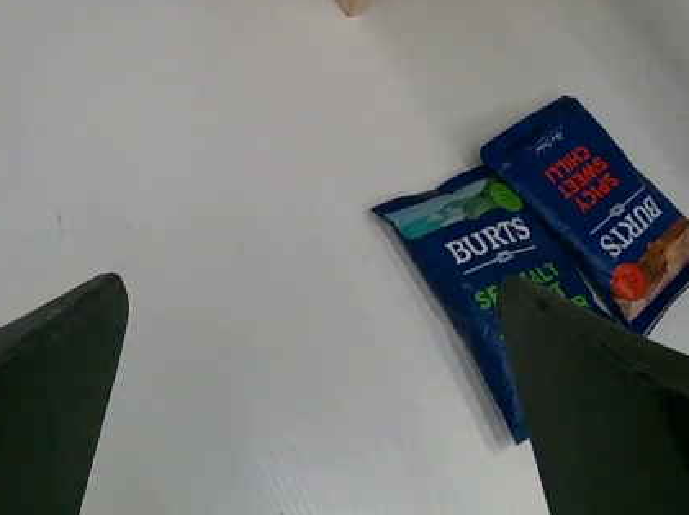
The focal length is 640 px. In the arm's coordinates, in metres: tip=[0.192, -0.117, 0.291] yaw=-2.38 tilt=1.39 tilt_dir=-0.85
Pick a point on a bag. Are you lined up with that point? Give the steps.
Bag: at (640, 250)
Where the gripper would land if it went straight down: (218, 464)
Offset right in the picture ≈ 0.321 m
Offset up in the picture ≈ 0.172 m
Picture right, in the arm's axes = (cos(yaw), sin(yaw)) = (cos(-2.38), sin(-2.38)) = (-0.724, -0.690)
Picture up, in the arm's axes = (-sin(yaw), cos(yaw)) = (0.690, -0.724)
Move = offset right * picture right + offset up * picture up = 0.321 * (-0.724, -0.690) + 0.172 * (0.690, -0.724) = (-0.114, -0.346) m
Target = tip + move = (0.192, -0.117) + (-0.114, -0.346) = (0.078, -0.463) m
Distance to move = sqrt((-0.114)^2 + (-0.346)^2) = 0.364 m
Lined up (within 0.02 m)? 0.364 >= 0.02, so no
